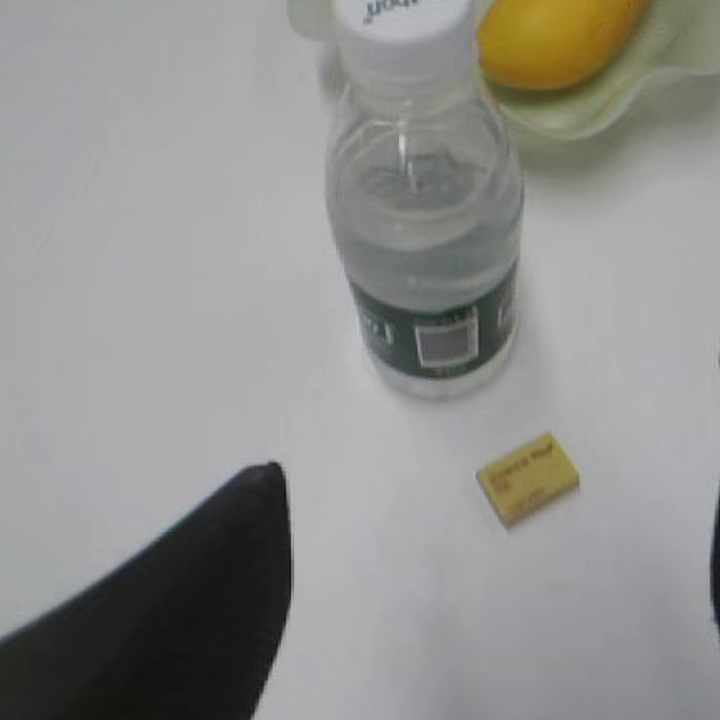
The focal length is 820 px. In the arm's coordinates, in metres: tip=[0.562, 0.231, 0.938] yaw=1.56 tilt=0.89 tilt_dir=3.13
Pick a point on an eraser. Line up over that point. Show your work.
Eraser: pixel (531, 476)
Spot straight below the gripper: (483, 665)
Offset right in the image ≈ 0.016 m
Offset up in the image ≈ 0.060 m
Image right, in the arm's axes = (cos(yaw), sin(yaw)) = (cos(1.56), sin(1.56)) = (0.011, 1.000)
Image up, in the arm's axes = (-sin(yaw), cos(yaw)) = (-1.000, 0.011)
Move = offset right × image right + offset up × image up = 0.016 × (0.011, 1.000) + 0.060 × (-1.000, 0.011) = (-0.060, 0.017) m
Target = tip + move = (0.562, 0.231) + (-0.060, 0.017) = (0.502, 0.248) m
Length of the move = √((-0.060)² + 0.017²) = 0.062 m
Lined up before the move (within 0.02 m)? 0.062 ≥ 0.02, so no
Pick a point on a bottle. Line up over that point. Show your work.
Bottle: pixel (423, 172)
Spot straight below the gripper: (483, 665)
Offset right in the image ≈ -0.018 m
Offset up in the image ≈ 0.103 m
Image right, in the arm's axes = (cos(yaw), sin(yaw)) = (cos(1.56), sin(1.56)) = (0.011, 1.000)
Image up, in the arm's axes = (-sin(yaw), cos(yaw)) = (-1.000, 0.011)
Move = offset right × image right + offset up × image up = -0.018 × (0.011, 1.000) + 0.103 × (-1.000, 0.011) = (-0.103, -0.017) m
Target = tip + move = (0.562, 0.231) + (-0.103, -0.017) = (0.459, 0.214) m
Length of the move = √((-0.103)² + (-0.017)²) = 0.104 m
Lined up before the move (within 0.02 m)? 0.104 ≥ 0.02, so no
